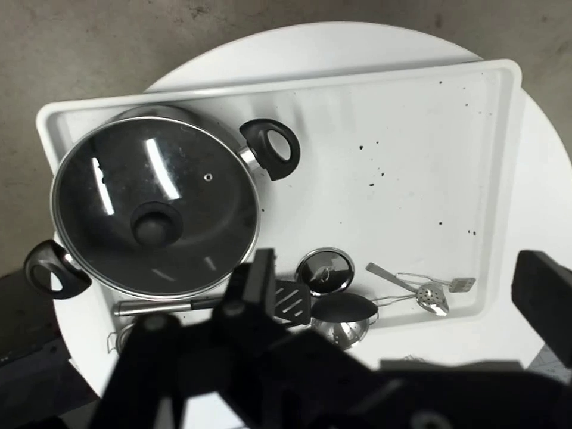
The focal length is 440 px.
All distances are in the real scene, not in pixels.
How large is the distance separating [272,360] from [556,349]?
9.5 centimetres

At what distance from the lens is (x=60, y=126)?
0.599 metres

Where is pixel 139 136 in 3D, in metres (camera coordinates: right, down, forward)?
(-0.175, -0.095, 0.538)

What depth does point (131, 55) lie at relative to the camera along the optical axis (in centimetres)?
127.0

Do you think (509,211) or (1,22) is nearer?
(509,211)

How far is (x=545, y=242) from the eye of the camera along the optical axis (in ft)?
2.460

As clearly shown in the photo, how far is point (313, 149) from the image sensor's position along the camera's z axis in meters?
0.651

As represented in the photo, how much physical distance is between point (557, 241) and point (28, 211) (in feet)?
4.849

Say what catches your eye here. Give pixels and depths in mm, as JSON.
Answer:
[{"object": "lid", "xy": [161, 202], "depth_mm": 573}]

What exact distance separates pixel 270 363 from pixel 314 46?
0.558 meters

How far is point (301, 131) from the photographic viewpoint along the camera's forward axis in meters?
0.638

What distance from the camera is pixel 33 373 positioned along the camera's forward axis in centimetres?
120.6

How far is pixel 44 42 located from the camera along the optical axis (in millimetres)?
1242

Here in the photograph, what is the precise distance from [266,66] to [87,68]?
893mm

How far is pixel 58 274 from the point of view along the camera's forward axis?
593mm

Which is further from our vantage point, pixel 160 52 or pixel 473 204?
pixel 160 52

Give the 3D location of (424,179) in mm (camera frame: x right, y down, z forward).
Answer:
(220, -56, 681)

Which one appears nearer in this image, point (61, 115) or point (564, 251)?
point (61, 115)
